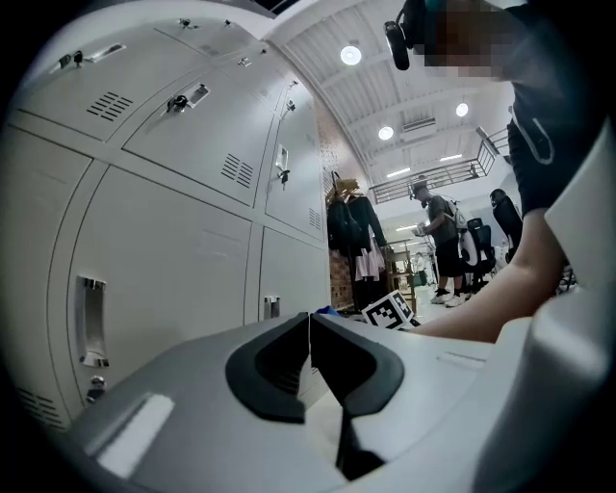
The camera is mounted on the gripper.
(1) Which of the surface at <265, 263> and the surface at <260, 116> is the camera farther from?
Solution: The surface at <260, 116>
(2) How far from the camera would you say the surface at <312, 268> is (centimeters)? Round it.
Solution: About 43 centimeters
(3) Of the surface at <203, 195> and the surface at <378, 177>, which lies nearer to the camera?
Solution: The surface at <203, 195>
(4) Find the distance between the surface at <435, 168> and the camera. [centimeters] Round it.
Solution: About 378 centimeters
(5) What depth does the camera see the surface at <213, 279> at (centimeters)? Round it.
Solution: About 20 centimeters
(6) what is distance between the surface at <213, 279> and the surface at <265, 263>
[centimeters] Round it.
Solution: About 11 centimeters
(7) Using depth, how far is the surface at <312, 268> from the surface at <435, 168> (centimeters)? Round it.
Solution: About 624 centimeters
